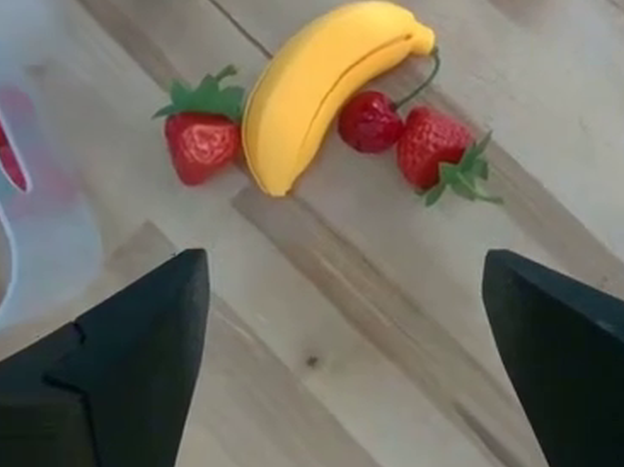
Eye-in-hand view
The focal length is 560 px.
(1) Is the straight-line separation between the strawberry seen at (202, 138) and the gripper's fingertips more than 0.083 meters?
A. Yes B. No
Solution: A
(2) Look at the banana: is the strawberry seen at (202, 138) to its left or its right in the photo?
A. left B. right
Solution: A
